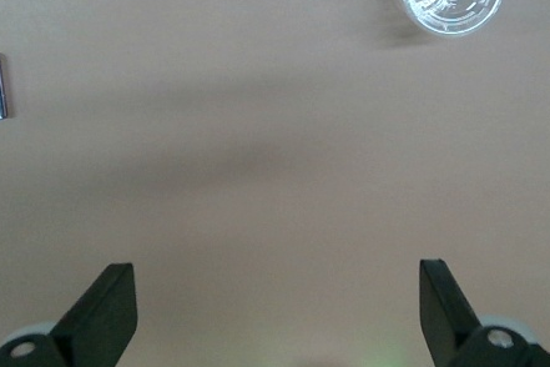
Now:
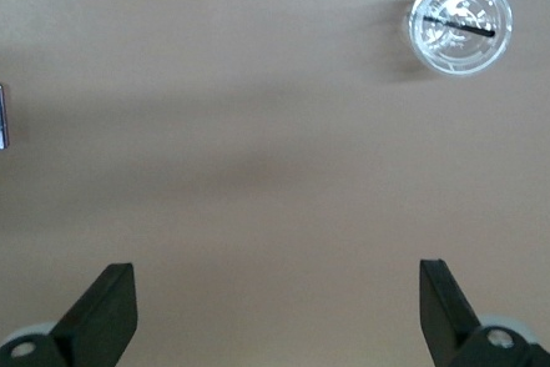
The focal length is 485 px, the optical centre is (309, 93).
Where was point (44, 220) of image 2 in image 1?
[44, 189]
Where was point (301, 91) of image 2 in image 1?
[296, 58]
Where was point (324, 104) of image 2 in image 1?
[320, 70]
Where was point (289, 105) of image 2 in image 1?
[285, 72]
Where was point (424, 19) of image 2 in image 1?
out of view
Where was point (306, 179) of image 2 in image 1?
[302, 145]
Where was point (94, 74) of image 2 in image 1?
[89, 43]
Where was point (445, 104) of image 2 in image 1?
[440, 69]
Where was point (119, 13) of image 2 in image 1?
out of view
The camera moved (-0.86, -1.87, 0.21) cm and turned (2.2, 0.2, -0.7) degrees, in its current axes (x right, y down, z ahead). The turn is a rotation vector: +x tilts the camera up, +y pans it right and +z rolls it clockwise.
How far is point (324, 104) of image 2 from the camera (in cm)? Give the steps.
In image 1: (320, 70)
Lens distortion: small
Without the rotation = (320, 70) rotated by (-2.2, -0.2, 0.7) degrees = (318, 89)
Parallax in y = 89 - 104 = -15 px
Pixels from centre = 89 - 93 = -4 px
Depth = (focal length * move down - pixels from centre * move ahead) / parallax = (485 * (-1.87) - (-4) * 0.21) / (-15) = (-906.95 - (-0.84)) / (-15) = -906.11 / (-15) = 60.4 cm
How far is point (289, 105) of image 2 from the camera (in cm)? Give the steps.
In image 1: (285, 72)
Lens distortion: small
Without the rotation = (285, 72) rotated by (-2.2, -0.2, 0.7) degrees = (283, 90)
Parallax in y = 90 - 105 = -15 px
Pixels from centre = 90 - 93 = -3 px
Depth = (focal length * move down - pixels from centre * move ahead) / parallax = (485 * (-1.87) - (-3) * 0.21) / (-15) = (-906.95 - (-0.63)) / (-15) = -906.32 / (-15) = 60.4 cm
